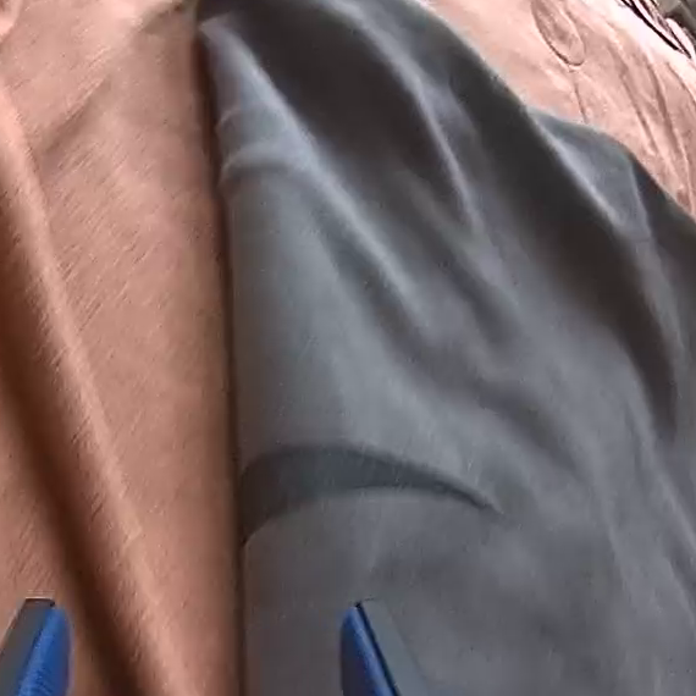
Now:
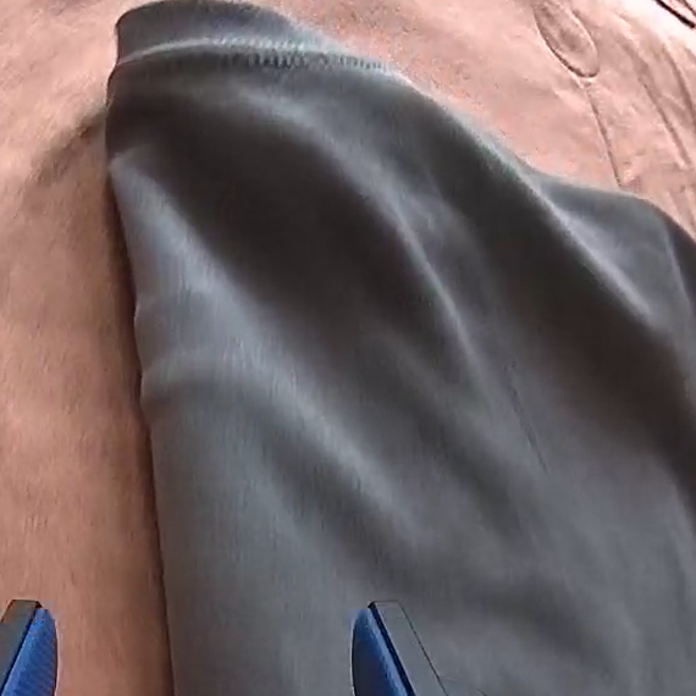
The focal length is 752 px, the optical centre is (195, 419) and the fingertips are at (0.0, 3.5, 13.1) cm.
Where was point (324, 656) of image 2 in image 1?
[361, 379]
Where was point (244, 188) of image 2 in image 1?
[308, 50]
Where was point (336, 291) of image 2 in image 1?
[372, 136]
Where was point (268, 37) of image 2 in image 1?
out of view
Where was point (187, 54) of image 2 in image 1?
out of view
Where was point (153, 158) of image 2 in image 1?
[236, 21]
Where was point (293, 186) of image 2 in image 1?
[345, 56]
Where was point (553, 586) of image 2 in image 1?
[533, 394]
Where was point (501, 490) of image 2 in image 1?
[490, 307]
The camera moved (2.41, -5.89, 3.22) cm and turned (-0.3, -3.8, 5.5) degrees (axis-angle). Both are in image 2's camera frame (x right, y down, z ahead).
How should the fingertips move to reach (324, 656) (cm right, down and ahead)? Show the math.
Same point in image 1: (361, 379)
Lens distortion: small
Without the rotation = (361, 379) rotated by (0.3, 3.8, -5.5) degrees = (409, 356)
Shift in y = 356 - 656 = -300 px
Pixels from centre = 356 - 419 = -63 px
Depth = (focal length × move down - pixels from centre × move ahead) / shift = (752 × (-5.89) - (-63) × 3.22) / (-300) = (-4429.28 - (-202.86)) / (-300) = -4226.42 / (-300) = 14.1 cm
Right of the camera ≈ 2.5 cm
Down from the camera ≈ 4.7 cm
Offset = (right, down, depth) - fingertips = (2.5, 4.7, 14.1) - (0.0, 3.5, 13.1) = (2.5, 1.2, 1.0) cm
Between the fingers? maybe
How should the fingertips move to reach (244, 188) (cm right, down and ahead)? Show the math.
Same point in image 1: (308, 50)
Lens distortion: too large to triangulate
Depth by eye ≈ 16.4 cm
Right of the camera ≈ 1.1 cm
Down from the camera ≈ -5.2 cm
Offset = (right, down, depth) - fingertips = (1.1, -5.2, 16.4) - (0.0, 3.5, 13.1) = (1.1, -8.7, 3.3) cm
Between the fingers? no
